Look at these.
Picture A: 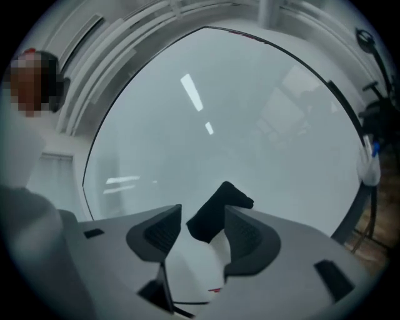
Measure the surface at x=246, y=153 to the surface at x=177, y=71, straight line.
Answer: 31.6 in.
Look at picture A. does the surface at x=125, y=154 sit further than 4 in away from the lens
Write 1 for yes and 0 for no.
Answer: 1
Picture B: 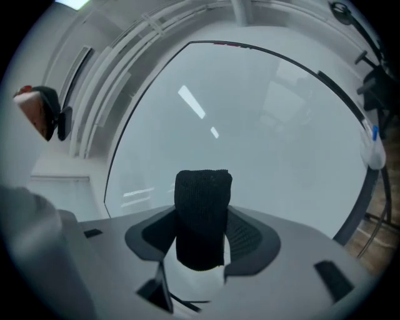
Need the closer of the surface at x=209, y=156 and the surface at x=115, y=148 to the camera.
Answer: The surface at x=209, y=156.
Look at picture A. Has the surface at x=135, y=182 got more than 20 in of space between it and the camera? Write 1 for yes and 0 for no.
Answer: 0
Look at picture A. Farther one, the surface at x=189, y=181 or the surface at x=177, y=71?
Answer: The surface at x=177, y=71.
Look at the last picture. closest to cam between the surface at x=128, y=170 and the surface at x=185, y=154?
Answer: The surface at x=185, y=154.
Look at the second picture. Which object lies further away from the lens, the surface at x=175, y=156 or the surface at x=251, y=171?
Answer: The surface at x=175, y=156.
